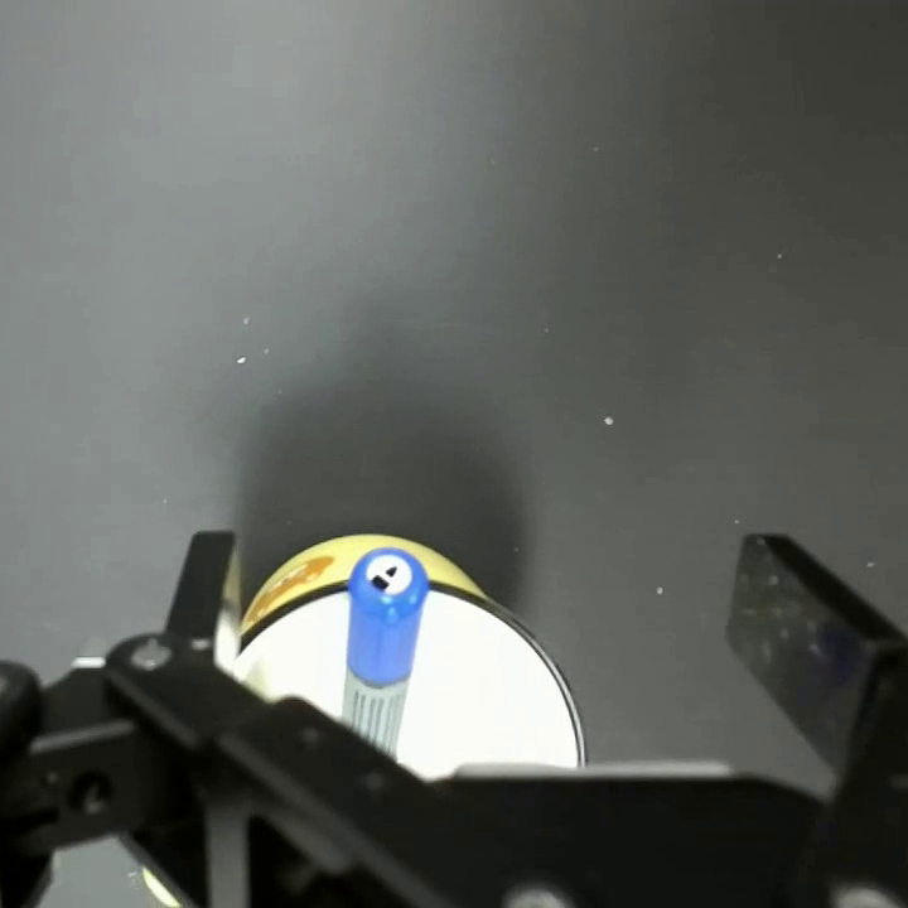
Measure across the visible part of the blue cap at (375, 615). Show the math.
Physical span ≈ 1.6 cm
Opposite edges: (350, 615), (421, 617)
Span in the image = √((421 − 350)² + (617 − 615)²) = 71 px
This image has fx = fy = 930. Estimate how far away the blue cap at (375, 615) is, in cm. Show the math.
Depth = focal length × physical span ÷ span in the image = 930 × 1.6 ÷ 71 = 21.0 cm
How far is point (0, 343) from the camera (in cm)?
30.4
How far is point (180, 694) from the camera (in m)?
0.107
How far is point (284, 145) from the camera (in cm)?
29.8
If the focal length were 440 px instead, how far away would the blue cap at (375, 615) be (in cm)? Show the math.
Depth = focal length × physical span ÷ span in the image = 440 × 1.6 ÷ 71 = 9.9 cm
